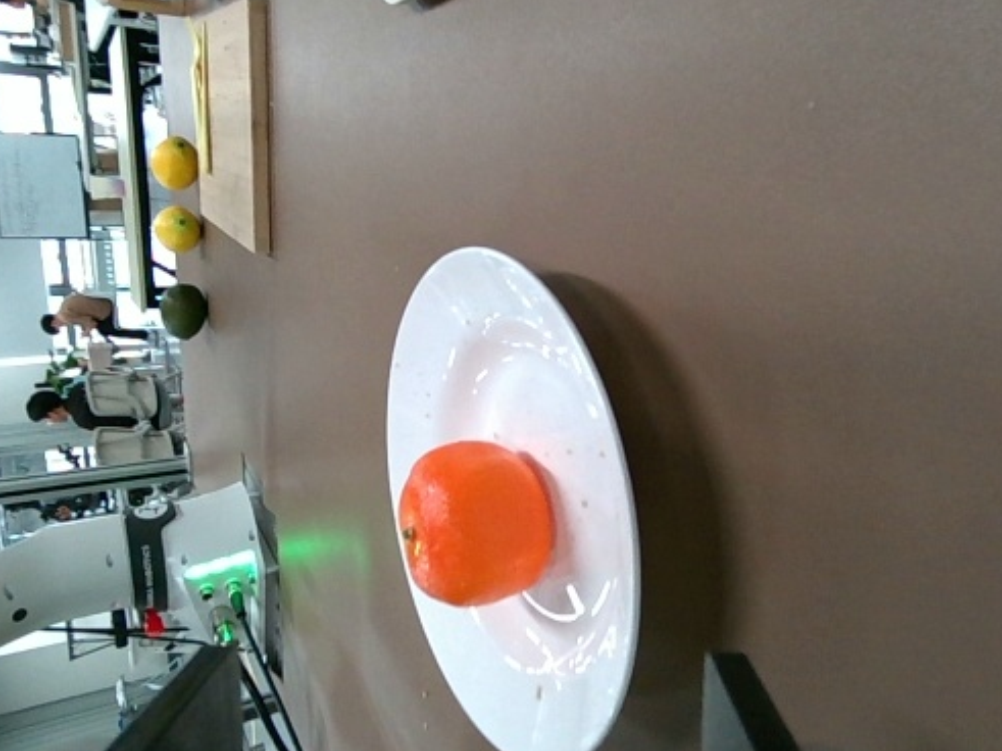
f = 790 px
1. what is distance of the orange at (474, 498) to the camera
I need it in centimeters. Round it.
33
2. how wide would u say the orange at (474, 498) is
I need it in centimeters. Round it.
6
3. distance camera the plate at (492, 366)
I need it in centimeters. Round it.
38
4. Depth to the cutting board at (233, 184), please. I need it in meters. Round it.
0.86
